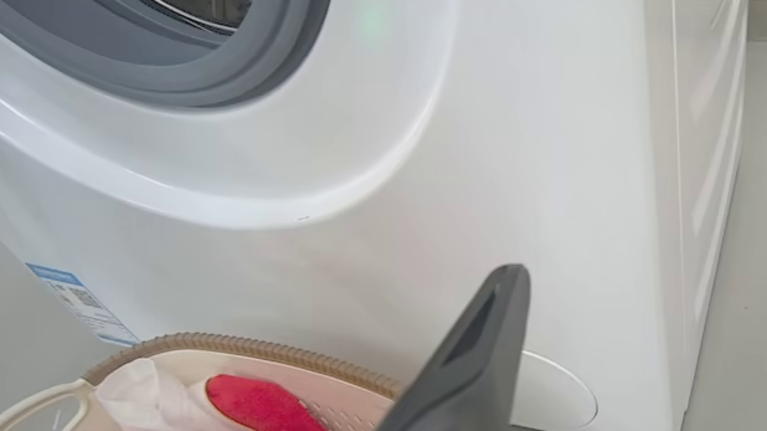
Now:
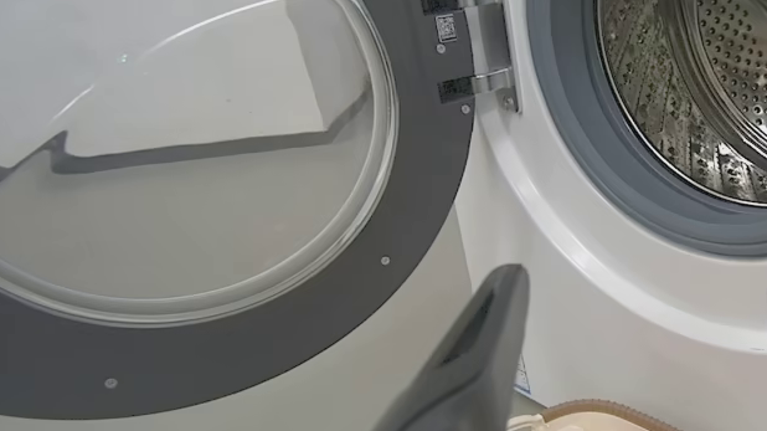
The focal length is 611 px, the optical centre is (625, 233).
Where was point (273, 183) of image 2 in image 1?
out of view
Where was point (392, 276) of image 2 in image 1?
out of view
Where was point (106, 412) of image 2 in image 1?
out of view
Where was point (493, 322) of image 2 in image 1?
on the gripper
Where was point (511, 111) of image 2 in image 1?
out of view
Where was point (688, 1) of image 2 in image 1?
out of view
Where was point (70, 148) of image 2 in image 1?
out of view
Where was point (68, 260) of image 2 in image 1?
out of view
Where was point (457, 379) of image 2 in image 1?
on the gripper
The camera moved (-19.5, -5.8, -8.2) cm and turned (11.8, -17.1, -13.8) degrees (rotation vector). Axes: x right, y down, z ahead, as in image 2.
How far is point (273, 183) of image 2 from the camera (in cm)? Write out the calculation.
Match in image 1: out of view, so can't triangulate
Estimated depth ~ 46.1 cm
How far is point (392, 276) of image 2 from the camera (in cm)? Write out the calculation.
Match in image 1: out of view, so can't triangulate
Estimated depth ~ 54.9 cm
